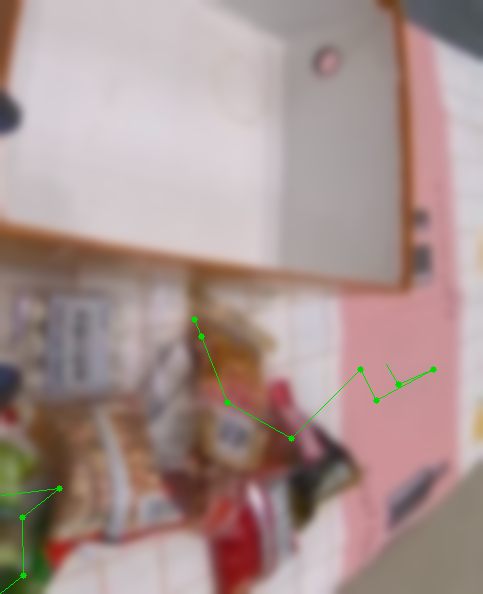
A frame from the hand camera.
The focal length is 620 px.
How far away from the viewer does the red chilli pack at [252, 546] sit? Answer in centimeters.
42.7
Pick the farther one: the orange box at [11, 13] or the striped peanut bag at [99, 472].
striped peanut bag
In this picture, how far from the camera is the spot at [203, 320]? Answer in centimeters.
41.3
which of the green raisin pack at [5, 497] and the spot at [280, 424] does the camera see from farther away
spot at [280, 424]
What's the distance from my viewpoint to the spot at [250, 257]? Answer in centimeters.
44.8
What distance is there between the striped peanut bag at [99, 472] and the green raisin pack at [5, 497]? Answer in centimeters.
4.8
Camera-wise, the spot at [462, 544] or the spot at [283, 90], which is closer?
spot at [283, 90]
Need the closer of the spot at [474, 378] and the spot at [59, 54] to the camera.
spot at [59, 54]
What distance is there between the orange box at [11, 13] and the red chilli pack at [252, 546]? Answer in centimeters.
38.1
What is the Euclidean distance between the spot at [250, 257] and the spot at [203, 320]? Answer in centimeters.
6.5
